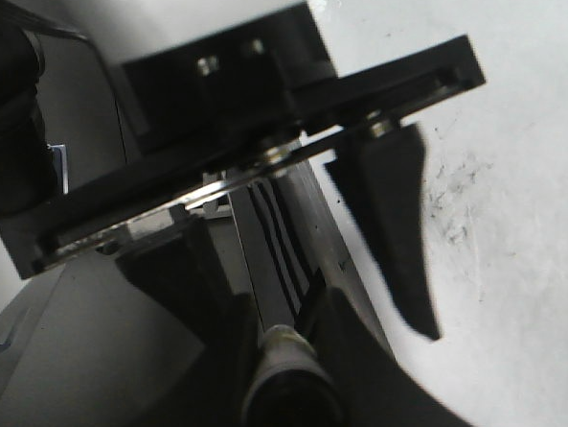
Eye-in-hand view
camera to point (113, 302) distance pls
Answer in a sentence.
=> It's 120.1 cm away.
point (463, 421) further than 3 cm from cam
Reply YES or NO.
=> YES
How far off is point (525, 89) from point (381, 353)? Tell me briefly.
=> Around 21.1 cm, point to point.
which is deeper point (525, 89) or point (189, 210)
Answer in a sentence.
=> I'd go with point (525, 89).
